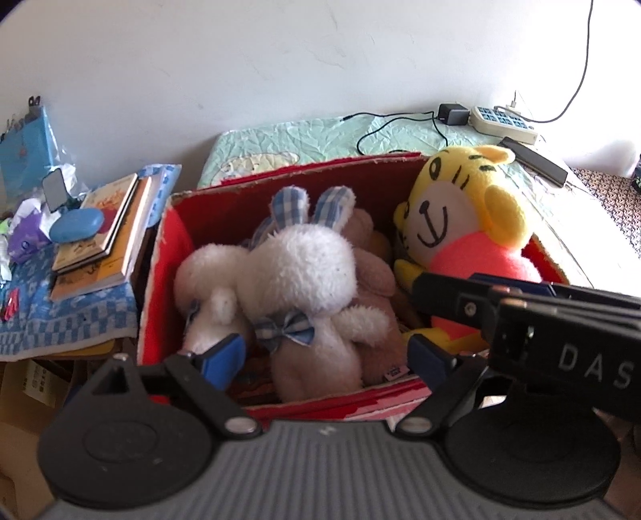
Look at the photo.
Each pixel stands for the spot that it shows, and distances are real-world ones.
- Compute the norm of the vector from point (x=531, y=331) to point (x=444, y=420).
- Point (x=531, y=331) and point (x=444, y=420) are 1.2 in apart.
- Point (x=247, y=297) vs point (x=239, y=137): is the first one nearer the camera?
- yes
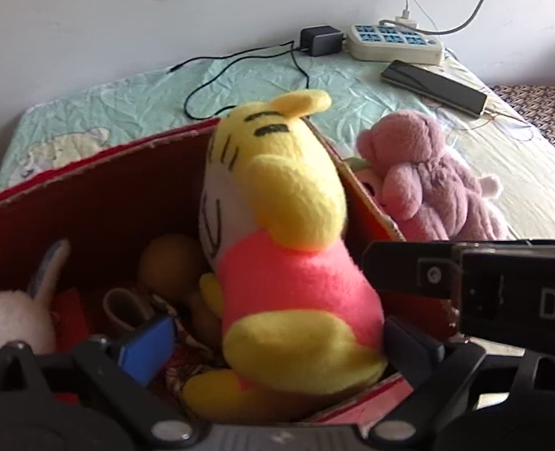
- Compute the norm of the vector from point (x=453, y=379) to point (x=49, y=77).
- Point (x=453, y=379) and point (x=49, y=77) are 26.3 in apart.
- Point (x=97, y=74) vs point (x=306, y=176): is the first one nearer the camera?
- no
